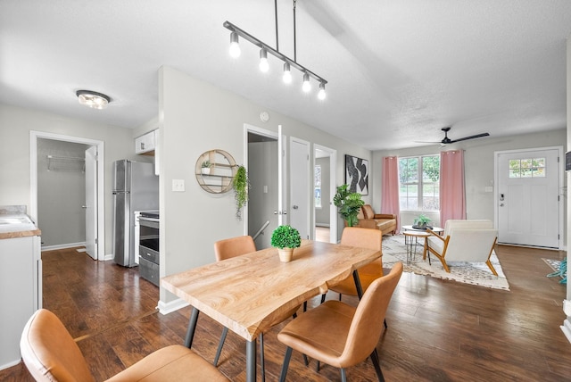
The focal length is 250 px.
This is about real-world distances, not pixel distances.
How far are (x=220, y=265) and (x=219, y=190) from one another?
58.7 inches

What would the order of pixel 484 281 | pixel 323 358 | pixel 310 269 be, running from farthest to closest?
pixel 484 281 → pixel 310 269 → pixel 323 358

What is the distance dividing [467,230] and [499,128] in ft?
9.17

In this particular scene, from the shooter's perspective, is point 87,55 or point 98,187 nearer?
point 87,55

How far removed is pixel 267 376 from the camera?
1538 mm

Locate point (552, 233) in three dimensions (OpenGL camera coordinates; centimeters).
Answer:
(518, -82, -478)

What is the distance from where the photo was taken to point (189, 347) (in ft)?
4.14

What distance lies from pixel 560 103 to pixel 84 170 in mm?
8232

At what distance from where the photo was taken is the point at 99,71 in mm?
2434

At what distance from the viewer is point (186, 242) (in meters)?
2.51

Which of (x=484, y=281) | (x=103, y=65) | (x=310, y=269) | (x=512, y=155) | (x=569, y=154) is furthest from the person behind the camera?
(x=512, y=155)

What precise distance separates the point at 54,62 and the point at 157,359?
275 cm

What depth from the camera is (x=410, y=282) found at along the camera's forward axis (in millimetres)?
3090

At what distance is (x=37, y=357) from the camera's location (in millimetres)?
568

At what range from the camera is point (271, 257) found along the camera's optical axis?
1639mm

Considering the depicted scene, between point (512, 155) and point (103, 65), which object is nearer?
point (103, 65)

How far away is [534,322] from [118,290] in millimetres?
4193

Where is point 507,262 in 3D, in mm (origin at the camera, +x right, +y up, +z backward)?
(3540, -1147, -3938)

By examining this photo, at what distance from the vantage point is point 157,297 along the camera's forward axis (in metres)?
2.71

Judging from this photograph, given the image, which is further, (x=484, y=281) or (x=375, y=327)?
(x=484, y=281)

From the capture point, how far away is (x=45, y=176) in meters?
4.84

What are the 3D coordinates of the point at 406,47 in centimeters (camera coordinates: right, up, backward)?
(101, 120, -207)

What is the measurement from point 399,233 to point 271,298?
6.35m
